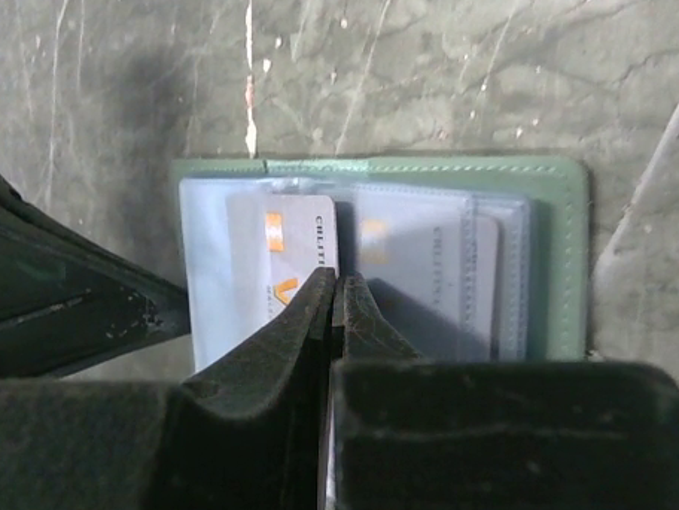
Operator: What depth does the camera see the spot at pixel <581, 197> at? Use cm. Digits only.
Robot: 11.9
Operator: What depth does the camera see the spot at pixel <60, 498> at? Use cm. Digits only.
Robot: 3.2
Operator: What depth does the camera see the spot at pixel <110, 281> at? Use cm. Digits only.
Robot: 21.2
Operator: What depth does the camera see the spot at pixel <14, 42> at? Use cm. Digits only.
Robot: 34.3
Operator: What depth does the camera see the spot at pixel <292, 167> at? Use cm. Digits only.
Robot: 18.0
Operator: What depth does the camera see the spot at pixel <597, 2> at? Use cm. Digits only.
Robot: 10.9
